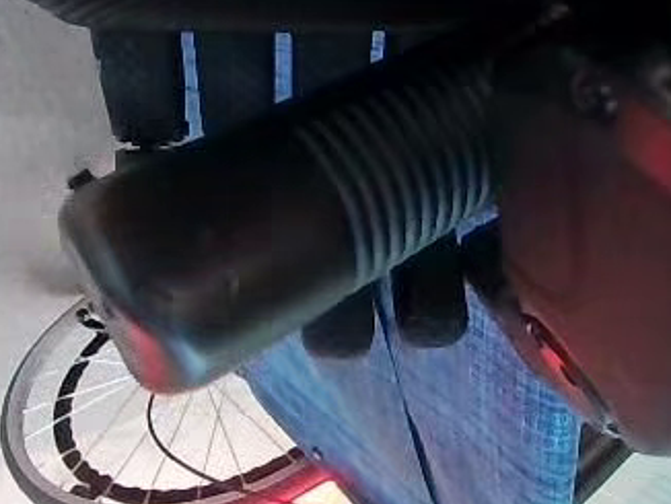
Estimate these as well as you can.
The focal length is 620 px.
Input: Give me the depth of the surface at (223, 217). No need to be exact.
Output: 6 cm
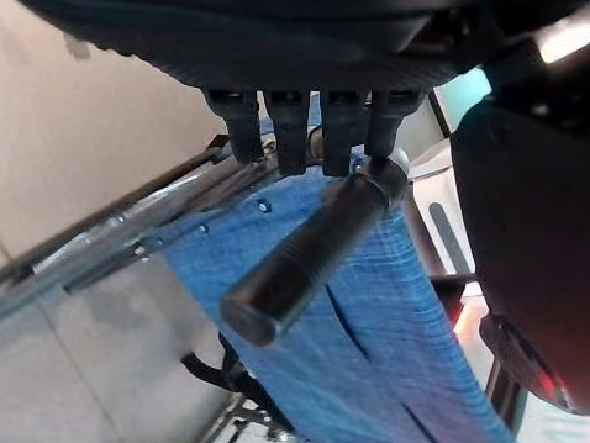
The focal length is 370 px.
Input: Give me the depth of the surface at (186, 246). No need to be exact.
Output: 49 cm
